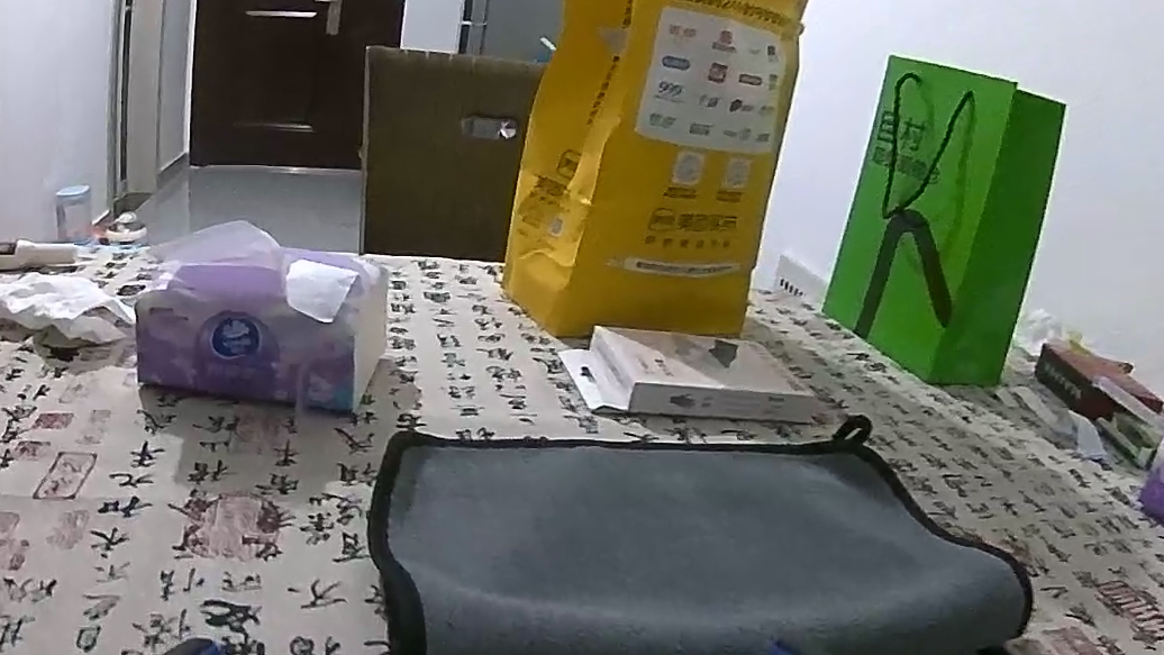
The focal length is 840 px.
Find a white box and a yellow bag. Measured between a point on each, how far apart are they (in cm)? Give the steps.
White box: pixel (698, 383), depth ≈ 51.0 cm
Yellow bag: pixel (658, 139), depth ≈ 53.3 cm
Difference across the image ≈ 16.8 cm
Depth difference = 53.3 − 51.0 = 2.3 cm
Distance = √(difference across the image² + depth difference²) = √(16.8² + 2.3²) = 17.0 cm
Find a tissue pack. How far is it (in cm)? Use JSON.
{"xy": [261, 343], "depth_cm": 44.1}
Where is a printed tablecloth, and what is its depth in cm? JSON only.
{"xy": [51, 544], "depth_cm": 32.6}
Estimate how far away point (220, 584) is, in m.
0.32
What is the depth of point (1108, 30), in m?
0.77
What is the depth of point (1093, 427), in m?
0.57
